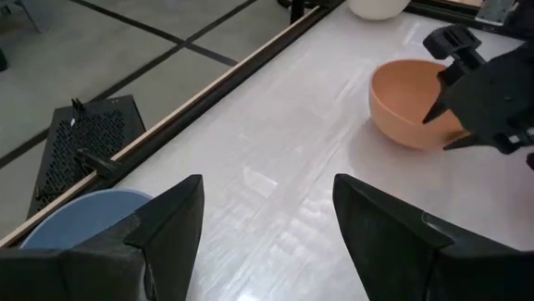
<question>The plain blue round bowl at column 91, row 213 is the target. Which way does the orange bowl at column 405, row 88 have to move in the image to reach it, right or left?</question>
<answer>Left</answer>
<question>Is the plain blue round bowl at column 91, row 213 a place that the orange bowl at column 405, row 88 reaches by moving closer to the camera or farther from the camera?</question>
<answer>Closer</answer>
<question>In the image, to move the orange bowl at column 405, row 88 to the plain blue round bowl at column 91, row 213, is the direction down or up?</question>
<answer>Down</answer>
